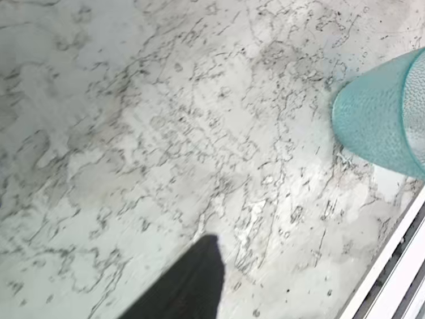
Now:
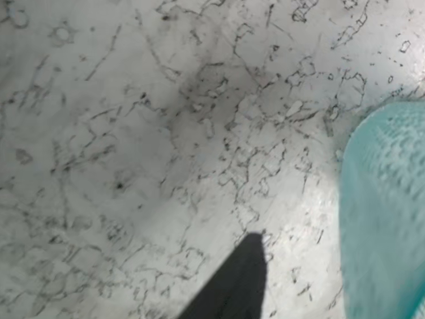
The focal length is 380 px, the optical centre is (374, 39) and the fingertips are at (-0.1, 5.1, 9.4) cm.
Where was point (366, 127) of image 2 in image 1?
[346, 90]
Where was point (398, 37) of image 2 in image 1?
[362, 49]
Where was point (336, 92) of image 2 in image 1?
[332, 70]
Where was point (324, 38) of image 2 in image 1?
[329, 41]
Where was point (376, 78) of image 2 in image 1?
[351, 67]
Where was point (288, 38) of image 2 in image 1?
[313, 37]
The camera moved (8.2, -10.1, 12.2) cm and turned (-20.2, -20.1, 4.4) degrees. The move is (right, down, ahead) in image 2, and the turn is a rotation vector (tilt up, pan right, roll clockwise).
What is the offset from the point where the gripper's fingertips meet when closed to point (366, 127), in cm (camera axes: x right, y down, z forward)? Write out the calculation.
Same point in image 1: (346, 90)
Lens distortion: small
With the camera's turn undone = (346, 90) rotated by (20.2, 20.1, -4.4) degrees = (483, -51)
Disparity in y = -51 - 127 = -178 px
Pixels from centre = -51 - 39 = -90 px
Depth = (focal length * move down - pixels from centre * move ahead) / disparity = (380 * (-10.1) - (-90) * 12.2) / (-178) = (-3838 - (-1098)) / (-178) = -2740 / (-178) = 15.4 cm
Right of the camera ≈ -0.3 cm
Down from the camera ≈ 3.3 cm
From the fingertips = (right, down, depth) - fingertips = (-0.3, 3.3, 15.4) - (-0.1, 5.1, 9.4) = (-0.2, -1.8, 6.0) cm
If I closed now, would that point be between the fingertips? no
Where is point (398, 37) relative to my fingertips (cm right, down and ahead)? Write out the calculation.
Same point in image 1: (362, 49)
Lens distortion: small
With the camera's turn undone = (362, 49) rotated by (20.2, 20.1, -4.4) degrees = (500, -99)
Disparity in y = -99 - 37 = -136 px
Pixels from centre = -99 - 39 = -138 px
Depth = (focal length * move down - pixels from centre * move ahead) / disparity = (380 * (-10.1) - (-138) * 12.2) / (-136) = (-3838 - (-1683.6)) / (-136) = -2154.4 / (-136) = 15.8 cm
Right of the camera = (x - centre x) * depth / focal length = (398 - 374) * 15.8 / 380 = 1.0 cm
Down from the camera = (y - centre y) * depth / focal length = (37 - 39) * 15.8 / 380 = -0.1 cm
From the fingertips = (right, down, depth) - fingertips = (1.0, -0.1, 15.8) - (-0.1, 5.1, 9.4) = (1.1, -5.2, 6.4) cm
If I closed now, would that point be between the fingertips? no
